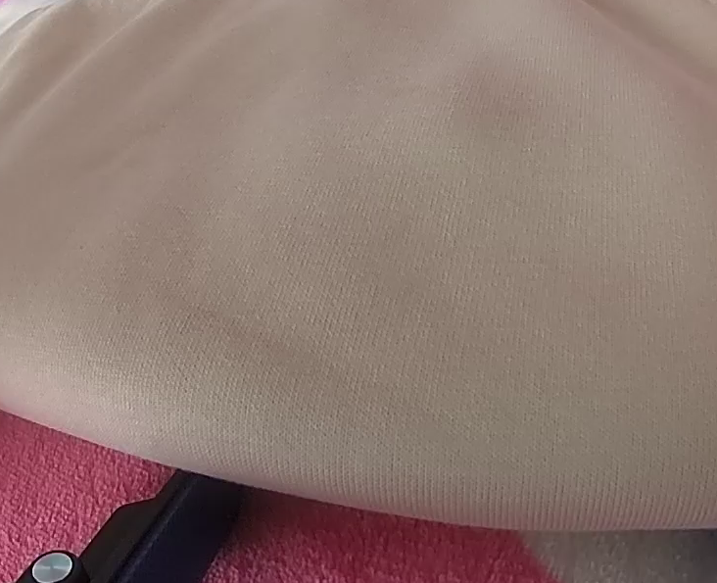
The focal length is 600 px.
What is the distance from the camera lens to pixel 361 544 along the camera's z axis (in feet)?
0.401

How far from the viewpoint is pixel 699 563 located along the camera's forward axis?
0.098 meters

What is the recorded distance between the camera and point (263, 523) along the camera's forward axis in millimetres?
128

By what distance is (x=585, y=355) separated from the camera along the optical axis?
0.306 feet

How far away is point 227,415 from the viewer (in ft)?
0.333

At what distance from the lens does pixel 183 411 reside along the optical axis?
0.339 feet

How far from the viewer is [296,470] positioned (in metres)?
0.098

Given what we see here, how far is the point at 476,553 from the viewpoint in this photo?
4.55 inches

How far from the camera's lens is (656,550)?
0.102 m
